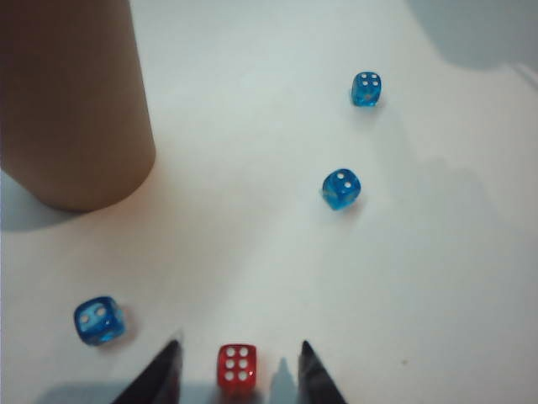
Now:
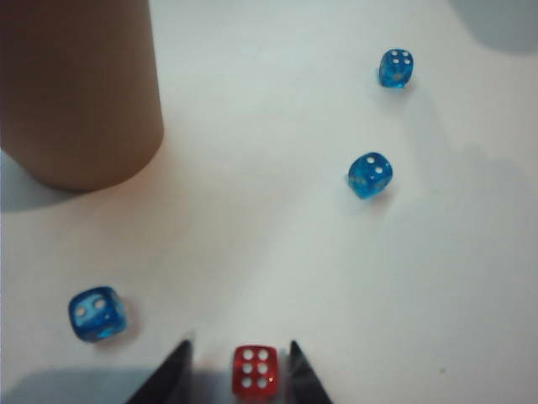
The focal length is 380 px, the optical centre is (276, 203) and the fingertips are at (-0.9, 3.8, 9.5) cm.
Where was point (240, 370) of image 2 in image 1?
[224, 365]
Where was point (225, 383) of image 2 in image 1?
[212, 379]
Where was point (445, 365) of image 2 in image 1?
[407, 358]
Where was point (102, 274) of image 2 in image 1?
[102, 285]
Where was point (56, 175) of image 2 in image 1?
[57, 198]
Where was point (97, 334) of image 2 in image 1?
[99, 338]
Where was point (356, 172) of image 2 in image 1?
[328, 187]
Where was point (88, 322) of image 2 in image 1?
[91, 328]
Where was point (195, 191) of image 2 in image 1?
[185, 208]
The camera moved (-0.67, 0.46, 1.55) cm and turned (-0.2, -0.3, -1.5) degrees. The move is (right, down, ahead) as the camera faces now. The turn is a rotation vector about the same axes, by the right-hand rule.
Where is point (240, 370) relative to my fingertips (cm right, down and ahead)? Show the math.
Match in image 1: (224, 365)
Lens distortion: small
Without the rotation = (224, 365) rotated by (0.2, 0.3, 1.5) degrees = (222, 362)
Parallax in x = 222 - 240 = -18 px
Pixels from centre = 222 - 276 = -54 px
Depth = (focal length * move right - pixels from centre * move ahead) / parallax = (380 * (-0.67) - (-54) * 1.55) / (-18) = (-254.6 - (-83.7)) / (-18) = -170.9 / (-18) = 9.5 cm
Right of the camera = (x - centre x) * depth / focal length = (240 - 276) * 9.5 / 380 = -0.9 cm
Down from the camera = (y - centre y) * depth / focal length = (370 - 203) * 9.5 / 380 = 4.2 cm
Offset = (right, down, depth) - fingertips = (-0.9, 4.2, 9.5) - (-0.9, 3.8, 9.5) = (0.0, 0.4, 0.0) cm
Would closing now pinch that exact spot? yes
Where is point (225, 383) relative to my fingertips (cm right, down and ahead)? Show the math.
Match in image 1: (212, 379)
Lens distortion: small
Without the rotation = (212, 379) rotated by (0.2, 0.3, 1.5) degrees = (210, 376)
Parallax in x = 210 - 225 = -15 px
Pixels from centre = 210 - 276 = -66 px
Depth = (focal length * move right - pixels from centre * move ahead) / parallax = (380 * (-0.67) - (-66) * 1.55) / (-15) = (-254.6 - (-102.3)) / (-15) = -152.3 / (-15) = 10.2 cm
Right of the camera = (x - centre x) * depth / focal length = (225 - 276) * 10.2 / 380 = -1.4 cm
Down from the camera = (y - centre y) * depth / focal length = (383 - 203) * 10.2 / 380 = 4.8 cm
Offset = (right, down, depth) - fingertips = (-1.4, 4.8, 10.2) - (-0.9, 3.8, 9.5) = (-0.5, 1.0, 0.7) cm
Would closing now pinch that exact spot? maybe
